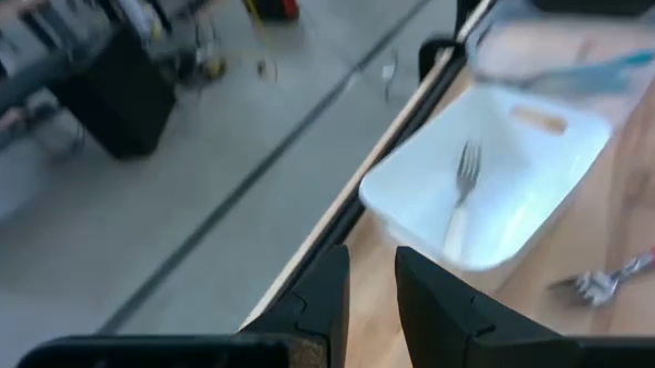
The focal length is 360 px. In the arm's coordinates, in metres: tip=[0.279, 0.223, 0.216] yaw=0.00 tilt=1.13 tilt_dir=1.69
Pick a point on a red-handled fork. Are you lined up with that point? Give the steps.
Red-handled fork: at (595, 285)
Spot straight below the gripper: below the image
Error right in the image ≈ 0.153 m
Error up in the image ≈ 0.092 m
Image right, in the arm's axes = (cos(yaw), sin(yaw)) = (cos(0.00), sin(0.00)) = (1.000, 0.000)
Image up, in the arm's axes = (-sin(yaw), cos(yaw)) = (0.000, 1.000)
Move = error right * image right + error up * image up = 0.153 * (1.000, 0.000) + 0.092 * (0.000, 1.000) = (0.153, 0.092) m
Target = tip + move = (0.279, 0.223) + (0.153, 0.092) = (0.432, 0.315) m
Distance to move = sqrt(0.153^2 + 0.092^2) = 0.179 m
Lined up (within 0.02 m)? 0.179 >= 0.02, so no
